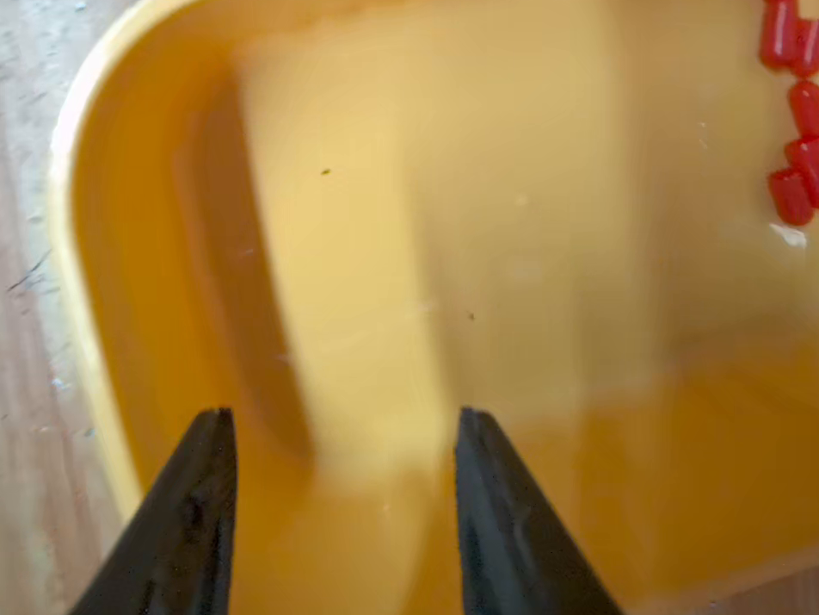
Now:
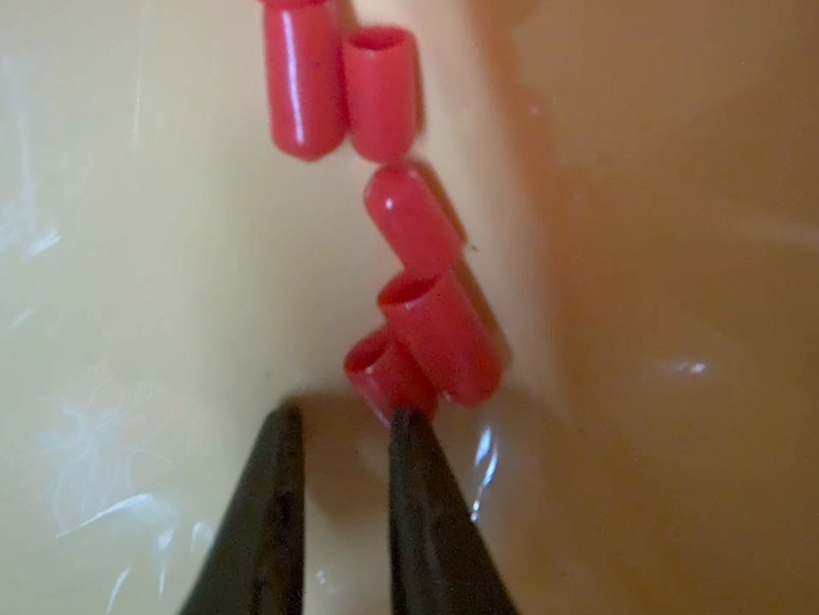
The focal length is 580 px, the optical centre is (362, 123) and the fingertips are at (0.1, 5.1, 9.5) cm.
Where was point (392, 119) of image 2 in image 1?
out of view
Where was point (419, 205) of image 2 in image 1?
[817, 102]
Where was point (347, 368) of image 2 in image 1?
[776, 185]
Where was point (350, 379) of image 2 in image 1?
[768, 189]
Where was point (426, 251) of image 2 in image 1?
out of view
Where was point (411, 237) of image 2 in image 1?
out of view
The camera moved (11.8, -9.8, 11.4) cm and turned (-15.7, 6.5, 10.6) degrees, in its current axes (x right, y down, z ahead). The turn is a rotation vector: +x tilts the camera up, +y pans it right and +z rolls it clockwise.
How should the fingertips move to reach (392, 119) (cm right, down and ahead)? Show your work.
Match in image 1: out of view, so can't triangulate
Depth ~ 8.3 cm
Right of the camera = (x - centre x) * depth / focal length = (392 - 362) * 8.3 / 580 = 0.4 cm
Down from the camera = (y - centre y) * depth / focal length = (119 - 123) * 8.3 / 580 = -0.1 cm
Offset = (right, down, depth) - fingertips = (0.4, -0.1, 8.3) - (0.1, 5.1, 9.5) = (0.3, -5.2, -1.2) cm
Would closing now pinch that exact spot? no
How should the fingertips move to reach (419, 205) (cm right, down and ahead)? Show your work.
Match in image 1: (817, 102)
Lens distortion: small
With the camera's turn undone = (817, 102) rotated by (15.7, -6.5, -10.6) degrees = (719, -132)
Shift in y = -132 - 205 = -337 px
Pixels from centre = -132 - 123 = -255 px
Depth = (focal length * move down - pixels from centre * move ahead) / shift = (580 * (-9.8) - (-255) * 11.4) / (-337) = (-5684 - (-2907)) / (-337) = -2777 / (-337) = 8.2 cm
Right of the camera = (x - centre x) * depth / focal length = (419 - 362) * 8.2 / 580 = 0.8 cm
Down from the camera = (y - centre y) * depth / focal length = (205 - 123) * 8.2 / 580 = 1.2 cm
Offset = (right, down, depth) - fingertips = (0.8, 1.2, 8.2) - (0.1, 5.1, 9.5) = (0.7, -3.9, -1.3) cm
Would closing now pinch that exact spot? no
